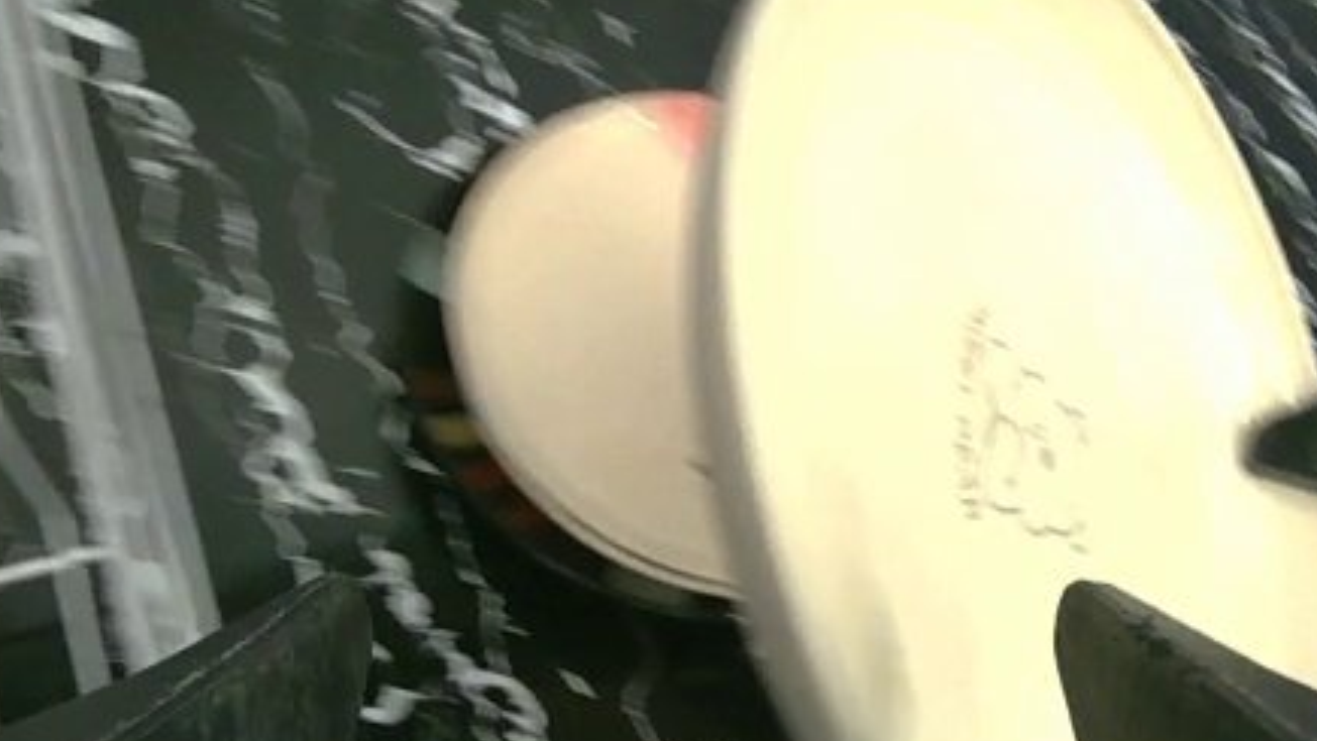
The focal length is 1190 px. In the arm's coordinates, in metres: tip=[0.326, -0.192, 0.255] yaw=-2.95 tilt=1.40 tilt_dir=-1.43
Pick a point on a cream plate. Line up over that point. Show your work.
Cream plate: at (564, 294)
Going straight down, the gripper lands at: (718, 611)
Offset right in the picture ≈ 0.007 m, after correcting for the viewing angle (in raw pixels, the point is left of the landing spot)
Offset up in the picture ≈ 0.193 m
Picture right, in the arm's axes = (cos(yaw), sin(yaw)) = (cos(-2.95), sin(-2.95)) = (-0.982, -0.190)
Picture up, in the arm's axes = (-sin(yaw), cos(yaw)) = (0.190, -0.982)
Move = offset right × picture right + offset up × picture up = 0.007 × (-0.982, -0.190) + 0.193 × (0.190, -0.982) = (0.030, -0.191) m
Goal = tip + move = (0.326, -0.192) + (0.030, -0.191) = (0.356, -0.383) m
Length of the move = √(0.030² + (-0.191)²) = 0.193 m
Lined up before moving (within 0.02 m)? 0.193 ≥ 0.02, so no
